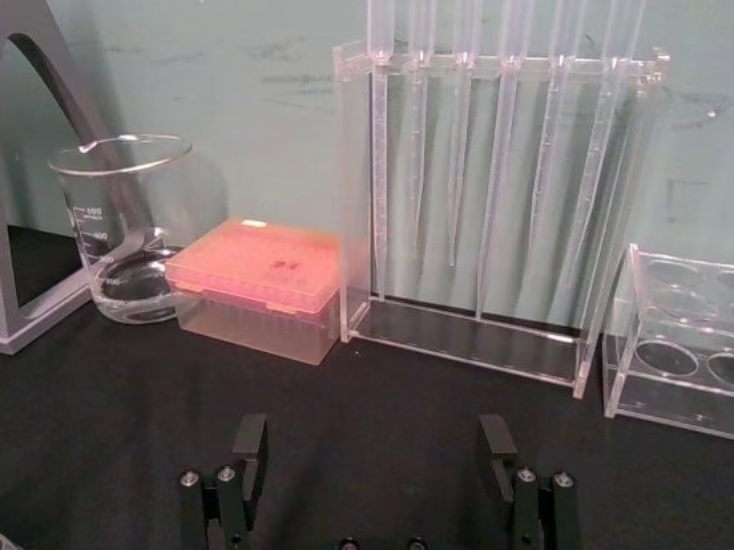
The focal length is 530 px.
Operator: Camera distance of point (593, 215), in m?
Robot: The camera is 0.32 m from point (593, 215).
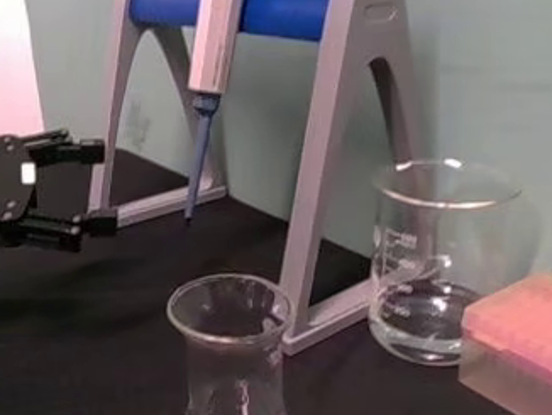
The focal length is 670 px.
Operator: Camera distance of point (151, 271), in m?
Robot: The camera is 0.58 m from point (151, 271).
